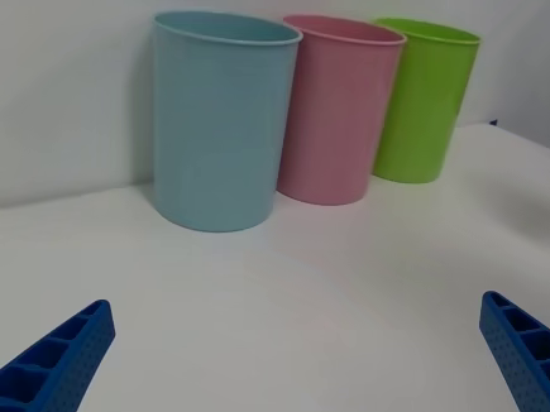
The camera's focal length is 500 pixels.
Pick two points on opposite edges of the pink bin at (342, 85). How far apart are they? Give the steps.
True size: about 24.6 cm
Edges: (337, 203), (345, 19)
Size in the image = sqrt((345 - 337)^2 + (203 - 19)^2) = 184 px
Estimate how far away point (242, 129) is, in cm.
49.6
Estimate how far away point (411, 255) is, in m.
0.55
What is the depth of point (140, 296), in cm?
44.0
